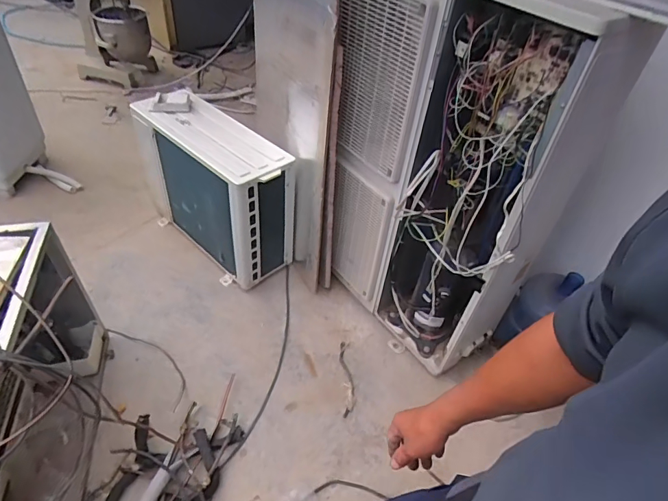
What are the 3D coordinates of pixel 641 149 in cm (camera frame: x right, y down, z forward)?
(95.1, -31.3, 134.7)

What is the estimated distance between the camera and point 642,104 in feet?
3.972

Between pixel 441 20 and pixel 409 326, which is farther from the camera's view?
pixel 409 326

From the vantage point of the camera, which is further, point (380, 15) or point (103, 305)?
point (103, 305)

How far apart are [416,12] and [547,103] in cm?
38.8

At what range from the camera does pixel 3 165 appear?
2.260m

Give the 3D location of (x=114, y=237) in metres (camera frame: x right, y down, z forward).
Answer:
(-1.055, -0.064, 2.089)

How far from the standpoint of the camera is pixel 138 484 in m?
1.305

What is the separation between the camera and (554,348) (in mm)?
461

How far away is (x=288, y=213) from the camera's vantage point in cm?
178.8

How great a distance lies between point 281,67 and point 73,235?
1295 millimetres

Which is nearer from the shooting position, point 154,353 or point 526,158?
point 526,158

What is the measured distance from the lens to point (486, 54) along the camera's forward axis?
3.272ft

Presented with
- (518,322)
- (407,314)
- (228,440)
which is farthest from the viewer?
(407,314)

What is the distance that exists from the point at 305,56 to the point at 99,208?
4.833 feet

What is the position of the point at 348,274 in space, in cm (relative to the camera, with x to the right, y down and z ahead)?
(6.1, 9.9, 181.3)

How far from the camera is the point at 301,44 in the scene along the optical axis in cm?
138.5

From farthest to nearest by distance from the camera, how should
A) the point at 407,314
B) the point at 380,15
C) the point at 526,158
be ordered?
the point at 407,314 > the point at 380,15 > the point at 526,158

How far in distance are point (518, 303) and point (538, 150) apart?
727mm

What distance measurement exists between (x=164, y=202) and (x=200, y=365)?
2.940ft

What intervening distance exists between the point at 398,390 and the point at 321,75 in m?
1.107

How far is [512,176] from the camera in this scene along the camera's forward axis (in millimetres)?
1078

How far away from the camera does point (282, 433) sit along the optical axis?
145.6 centimetres
